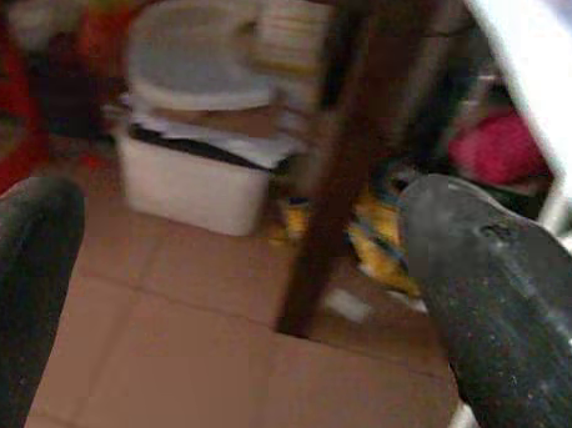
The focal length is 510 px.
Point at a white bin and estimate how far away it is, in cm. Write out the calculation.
Position in the image: (212, 195)
Endpoints: (122, 167), (259, 208)
Apparent span = sqrt((259 - 122)**2 + (208 - 167)**2) = 143 px
Actual span ~ 28.8 cm
Distance from the camera = focal length * actual span / apparent span = 510 * 28.8 / 143 = 102.7 cm
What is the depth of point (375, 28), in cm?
53.7
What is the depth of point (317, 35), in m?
1.022
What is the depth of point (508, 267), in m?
0.070
